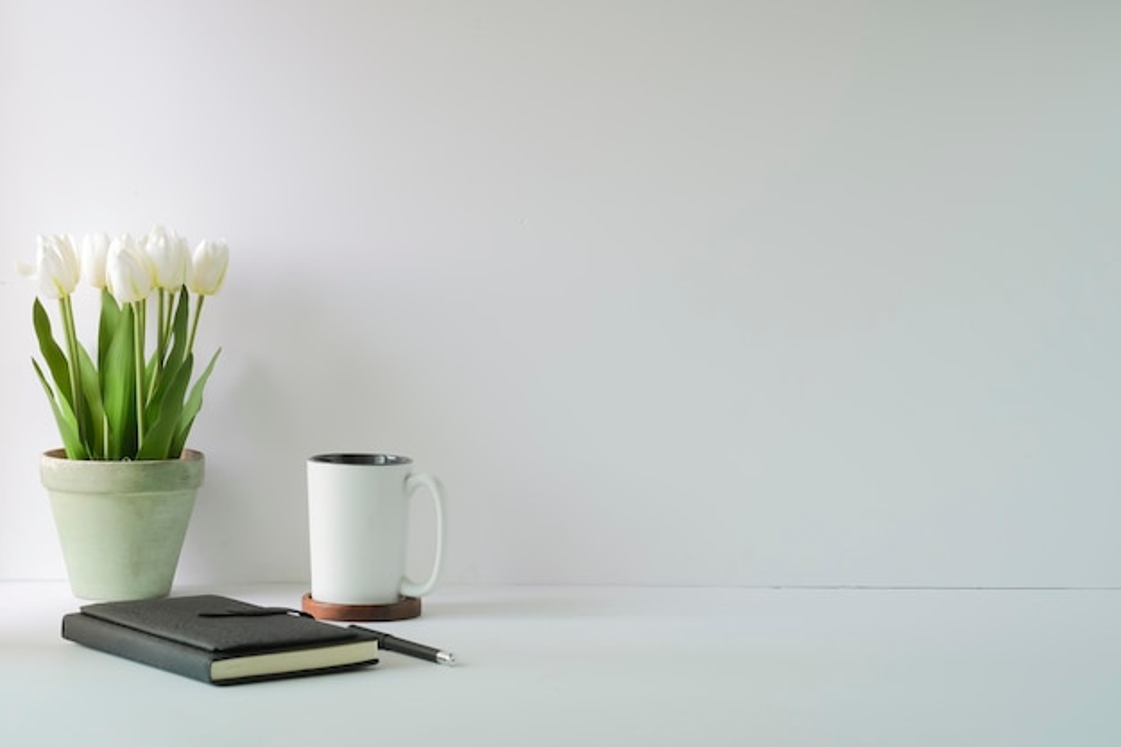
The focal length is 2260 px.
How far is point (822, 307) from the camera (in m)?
1.949
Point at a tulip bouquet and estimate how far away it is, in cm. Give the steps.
Pixel: (122, 359)
Edges: (115, 459), (135, 237)
Span in pixels = √((135 − 115)² + (459 − 237)²) = 223 px
True span ≈ 18.1 cm
Distance from the camera = focal length × true span ÷ span in pixels = 2260 × 18.1 ÷ 223 = 183.4 cm
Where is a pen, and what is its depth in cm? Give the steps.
Pixel: (410, 647)
Edges: (353, 626), (453, 661)
Span in pixels = √((453 − 353)² + (661 − 626)²) = 106 px
True span ≈ 7.6 cm
Distance from the camera = focal length × true span ÷ span in pixels = 2260 × 7.6 ÷ 106 = 162.0 cm
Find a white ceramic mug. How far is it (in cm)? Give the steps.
Pixel: (366, 527)
Edges: (364, 454), (367, 602)
Span in pixels = √((367 − 364)² + (602 − 454)²) = 148 px
True span ≈ 11.5 cm
Distance from the camera = focal length × true span ÷ span in pixels = 2260 × 11.5 ÷ 148 = 175.6 cm
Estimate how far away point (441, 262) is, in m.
1.932
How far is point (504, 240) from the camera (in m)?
1.933
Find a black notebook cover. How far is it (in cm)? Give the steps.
Pixel: (221, 638)
Edges: (63, 624), (375, 652)
Span in pixels = √((375 − 63)² + (652 − 624)²) = 313 px
True span ≈ 21.7 cm
Distance from the camera = focal length × true span ÷ span in pixels = 2260 × 21.7 ÷ 313 = 156.7 cm
